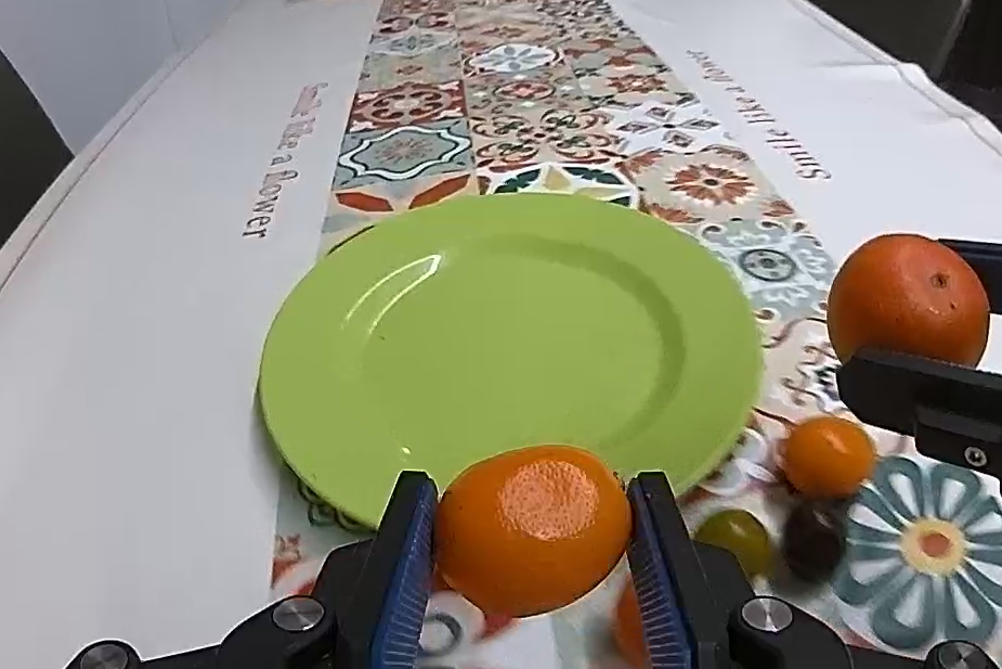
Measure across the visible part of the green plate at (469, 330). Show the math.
Real size ≈ 21.5 cm
Edges: (260, 376), (755, 325)
Size in pixels = √((755 - 260)² + (376 - 325)²) = 498 px
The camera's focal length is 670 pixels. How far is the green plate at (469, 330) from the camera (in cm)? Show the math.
Distance = focal length × real size / size in pixels = 670 × 21.5 / 498 = 28.9 cm
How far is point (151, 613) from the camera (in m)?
0.204
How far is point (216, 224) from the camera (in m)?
0.407
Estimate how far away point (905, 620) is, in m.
0.190
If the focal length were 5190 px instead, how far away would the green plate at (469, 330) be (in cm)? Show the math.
Distance = focal length × real size / size in pixels = 5190 × 21.5 / 498 = 224.1 cm
